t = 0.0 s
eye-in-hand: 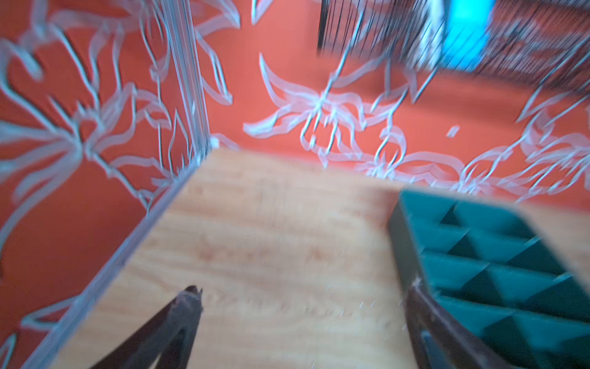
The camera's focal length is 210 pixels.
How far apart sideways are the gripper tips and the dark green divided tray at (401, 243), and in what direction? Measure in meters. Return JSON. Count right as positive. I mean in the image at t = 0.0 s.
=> {"right_m": 0.179}
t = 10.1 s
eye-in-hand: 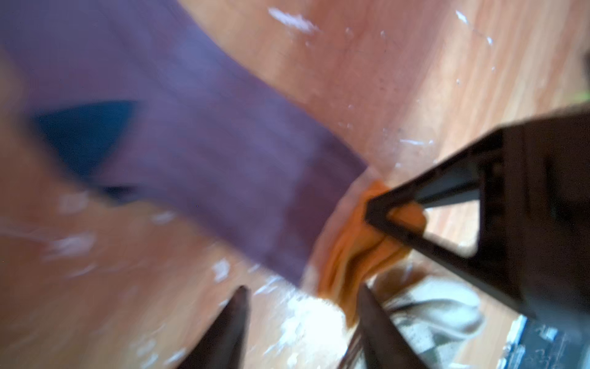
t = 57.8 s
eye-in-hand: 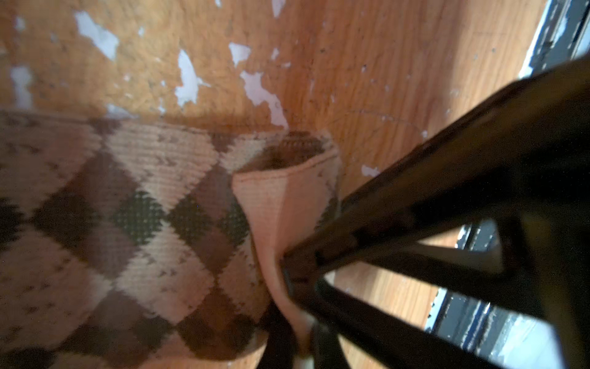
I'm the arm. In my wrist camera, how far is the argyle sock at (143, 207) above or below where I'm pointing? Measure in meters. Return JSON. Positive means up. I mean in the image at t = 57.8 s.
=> {"up_m": 0.050}
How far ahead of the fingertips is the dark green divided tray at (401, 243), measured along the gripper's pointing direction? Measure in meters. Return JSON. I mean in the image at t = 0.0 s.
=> {"result_m": 0.206}
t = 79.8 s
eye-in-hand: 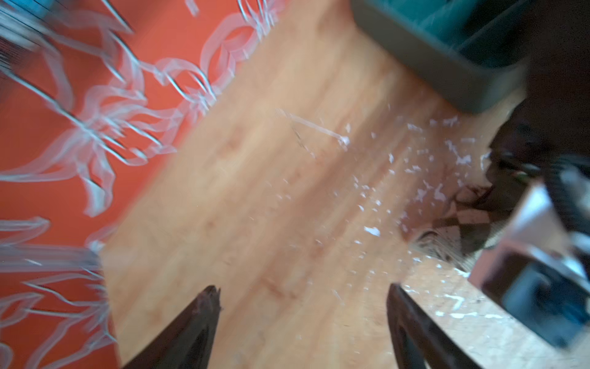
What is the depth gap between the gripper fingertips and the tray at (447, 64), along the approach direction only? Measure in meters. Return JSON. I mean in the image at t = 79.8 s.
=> {"result_m": 0.201}
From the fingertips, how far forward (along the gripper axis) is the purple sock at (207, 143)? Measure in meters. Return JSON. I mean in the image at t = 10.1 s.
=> {"result_m": 0.057}
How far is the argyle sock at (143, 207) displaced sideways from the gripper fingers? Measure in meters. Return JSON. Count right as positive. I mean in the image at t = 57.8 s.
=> {"right_m": -0.049}
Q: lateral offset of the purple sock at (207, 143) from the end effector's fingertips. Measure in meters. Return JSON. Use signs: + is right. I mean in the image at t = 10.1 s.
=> {"right_m": -0.053}
